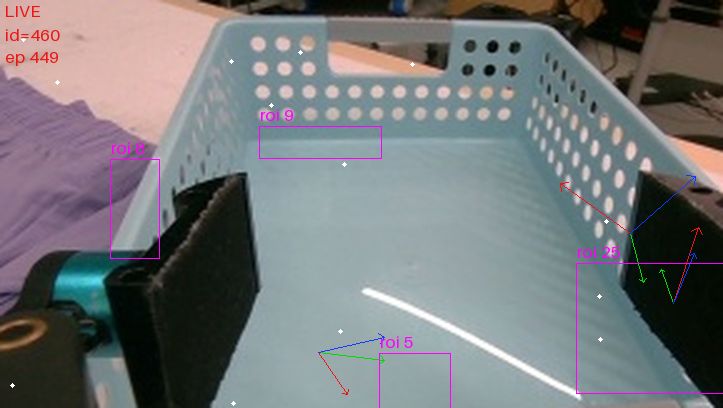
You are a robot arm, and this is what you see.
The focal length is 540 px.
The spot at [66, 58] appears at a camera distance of 512 mm.
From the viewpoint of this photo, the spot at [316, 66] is 364 mm away.
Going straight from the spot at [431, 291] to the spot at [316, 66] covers 176 mm.
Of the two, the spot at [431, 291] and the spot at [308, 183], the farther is the spot at [308, 183].
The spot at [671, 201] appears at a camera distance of 93 mm.
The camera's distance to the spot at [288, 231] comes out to 304 mm.
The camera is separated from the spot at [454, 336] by 244 mm.
